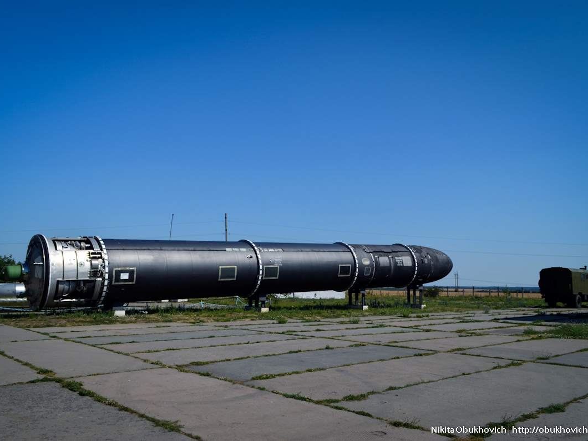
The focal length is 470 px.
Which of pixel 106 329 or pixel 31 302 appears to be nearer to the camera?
pixel 106 329

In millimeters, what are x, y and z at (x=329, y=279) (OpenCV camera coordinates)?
(2011, 3383, 26894)

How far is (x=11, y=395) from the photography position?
6770mm

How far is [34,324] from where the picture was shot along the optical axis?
1700 cm

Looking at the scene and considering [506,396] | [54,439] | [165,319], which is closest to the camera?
[54,439]

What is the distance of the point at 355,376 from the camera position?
851cm

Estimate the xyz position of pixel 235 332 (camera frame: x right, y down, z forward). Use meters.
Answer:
(-1.95, 3.75, 15.59)

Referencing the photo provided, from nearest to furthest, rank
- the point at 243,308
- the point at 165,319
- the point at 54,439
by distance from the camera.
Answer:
the point at 54,439 → the point at 165,319 → the point at 243,308

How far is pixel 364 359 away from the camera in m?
10.3

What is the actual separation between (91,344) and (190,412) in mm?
7446

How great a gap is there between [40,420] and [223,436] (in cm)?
235

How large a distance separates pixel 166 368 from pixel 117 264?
1212cm

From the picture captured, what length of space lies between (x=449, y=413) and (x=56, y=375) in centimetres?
656

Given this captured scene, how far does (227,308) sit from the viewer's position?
27307 millimetres

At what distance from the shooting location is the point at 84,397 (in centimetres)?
676

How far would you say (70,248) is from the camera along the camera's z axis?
63.3ft

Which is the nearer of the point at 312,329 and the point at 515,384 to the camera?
the point at 515,384

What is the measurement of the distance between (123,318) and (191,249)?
4.39m

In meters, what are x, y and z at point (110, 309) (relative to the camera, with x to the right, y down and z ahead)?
(-8.46, 4.13, 21.44)

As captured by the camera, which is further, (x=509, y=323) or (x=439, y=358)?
(x=509, y=323)

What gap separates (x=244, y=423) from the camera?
5.67m

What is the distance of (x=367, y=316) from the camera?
2356 cm

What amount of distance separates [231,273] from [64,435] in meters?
18.0
